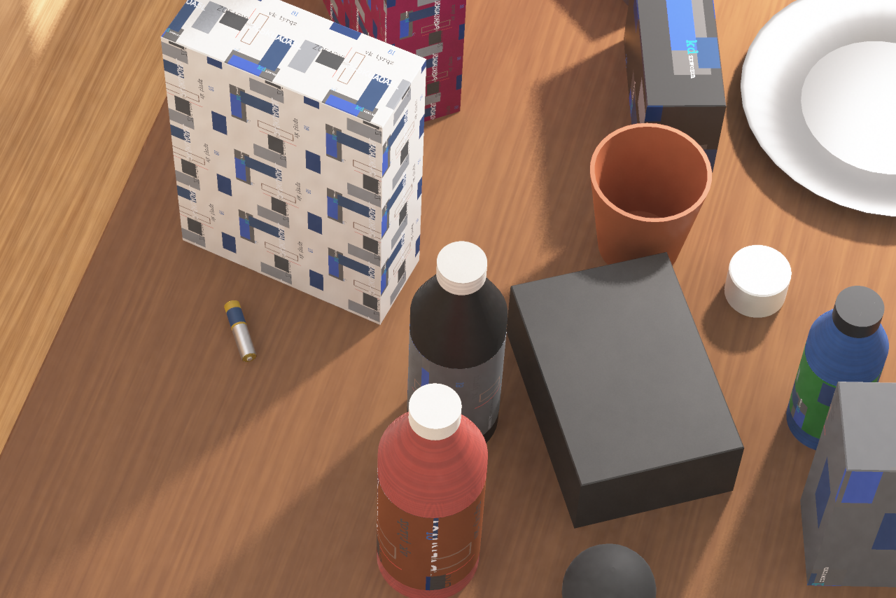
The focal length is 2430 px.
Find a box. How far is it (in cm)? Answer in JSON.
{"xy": [622, 389], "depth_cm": 154.1}
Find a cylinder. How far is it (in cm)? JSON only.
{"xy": [757, 281], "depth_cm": 162.5}
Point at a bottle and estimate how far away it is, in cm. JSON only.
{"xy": [837, 358], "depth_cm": 150.3}
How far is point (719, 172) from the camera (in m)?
1.708
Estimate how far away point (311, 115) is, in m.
1.472
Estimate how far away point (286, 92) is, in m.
1.464
